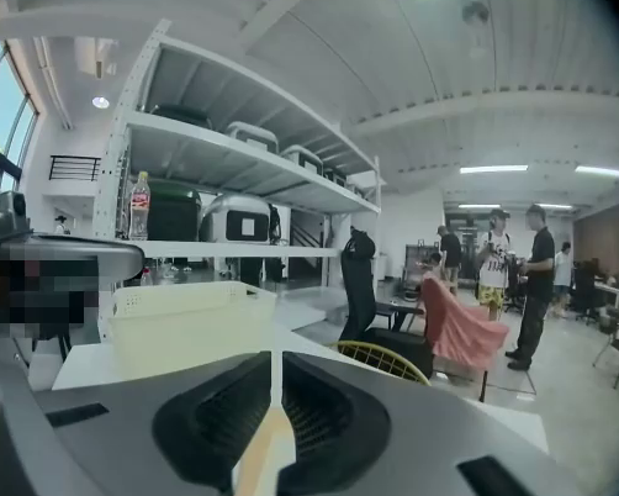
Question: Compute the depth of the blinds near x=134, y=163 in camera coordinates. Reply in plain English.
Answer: The camera can't see the blinds from here.

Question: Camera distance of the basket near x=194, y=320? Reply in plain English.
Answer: About 27.4cm.

